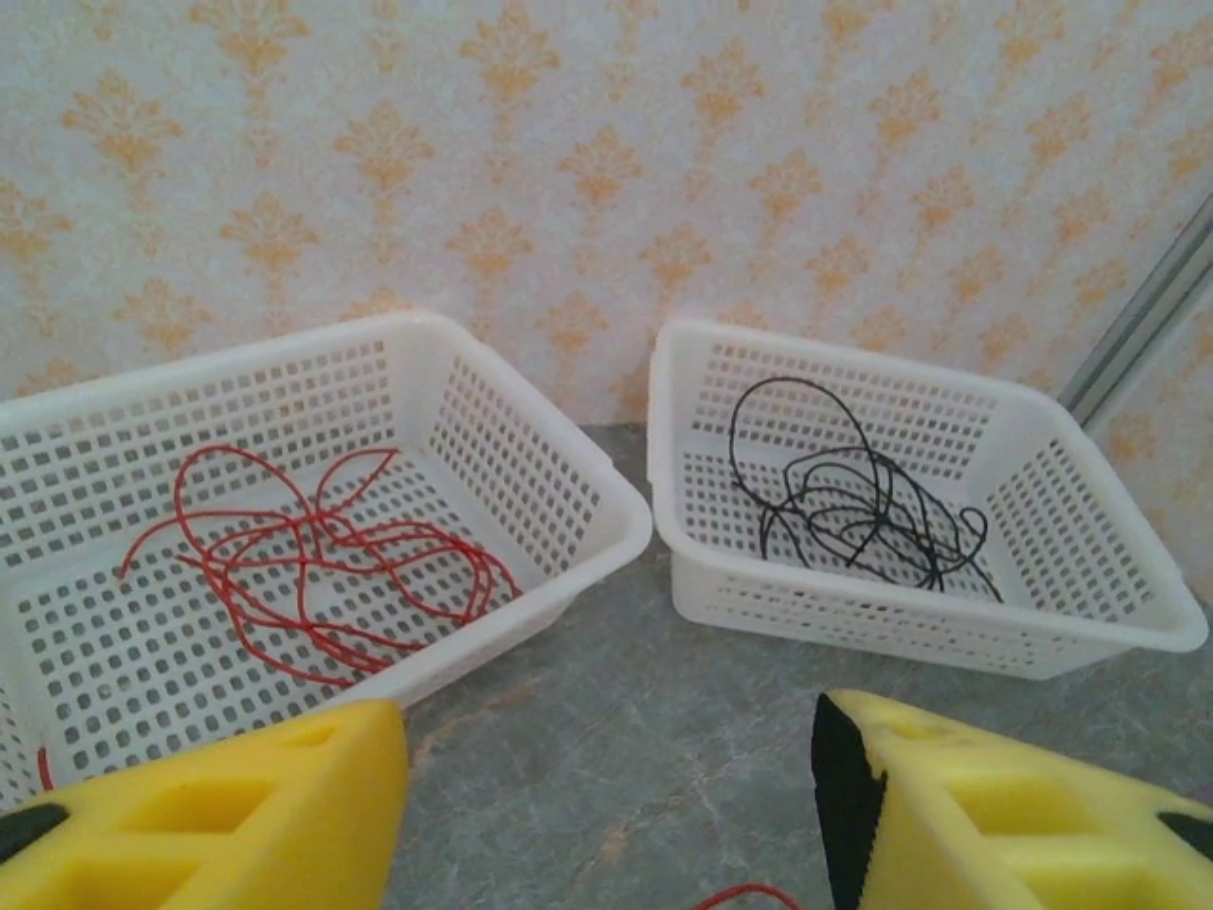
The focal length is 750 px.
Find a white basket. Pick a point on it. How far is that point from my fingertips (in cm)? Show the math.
Where the fingertips would meet: pixel (606, 732), depth: about 9.4 cm
White basket: pixel (1092, 588), depth: about 51.8 cm
Ahead = object depth - fingertip depth = 51.8 - 9.4 = 42.4 cm
Right of the fingertips: about 34.6 cm
Down from the fingertips: about 5.8 cm
Straight-line distance = sqrt(ahead^2 + right^2 + down^2) = sqrt(42.4^2 + 34.6^2 + 5.8^2) = 55.0 cm
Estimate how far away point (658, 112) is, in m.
0.489
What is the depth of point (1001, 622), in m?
0.424
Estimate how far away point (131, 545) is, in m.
0.459
